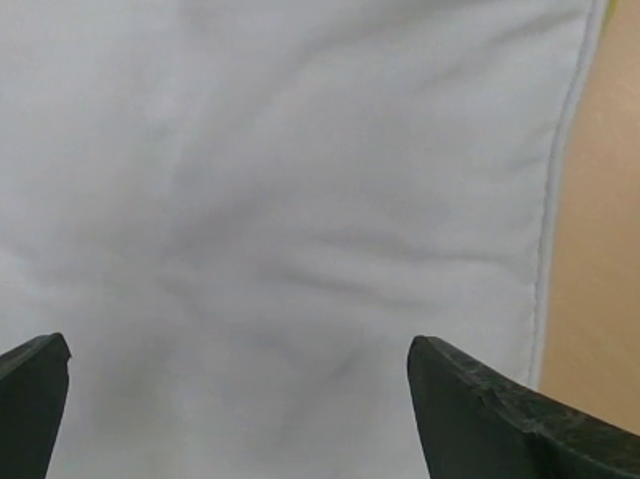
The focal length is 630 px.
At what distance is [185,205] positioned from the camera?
17.7 centimetres

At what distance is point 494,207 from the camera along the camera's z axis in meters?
0.182

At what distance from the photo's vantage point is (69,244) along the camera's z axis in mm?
176

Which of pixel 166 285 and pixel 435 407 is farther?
pixel 166 285

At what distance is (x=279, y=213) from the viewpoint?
178mm

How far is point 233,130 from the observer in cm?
17.1

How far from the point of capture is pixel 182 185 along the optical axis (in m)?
0.175

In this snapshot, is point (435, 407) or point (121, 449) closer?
point (435, 407)

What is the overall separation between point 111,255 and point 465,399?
11.2 cm

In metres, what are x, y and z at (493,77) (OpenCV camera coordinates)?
(0.045, -0.043, 0.174)

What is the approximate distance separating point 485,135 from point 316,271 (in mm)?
59

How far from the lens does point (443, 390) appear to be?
4.99 inches

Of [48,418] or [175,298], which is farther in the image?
[175,298]

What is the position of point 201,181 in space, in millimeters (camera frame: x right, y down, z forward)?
(-33, -16, 175)

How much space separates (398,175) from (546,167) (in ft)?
0.140

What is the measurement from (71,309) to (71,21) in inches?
3.19

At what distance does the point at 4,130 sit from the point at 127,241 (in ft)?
0.146

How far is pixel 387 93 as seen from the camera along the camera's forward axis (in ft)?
0.556

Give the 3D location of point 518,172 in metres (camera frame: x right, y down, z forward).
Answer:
(0.055, -0.018, 0.181)

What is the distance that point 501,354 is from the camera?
19.4 centimetres
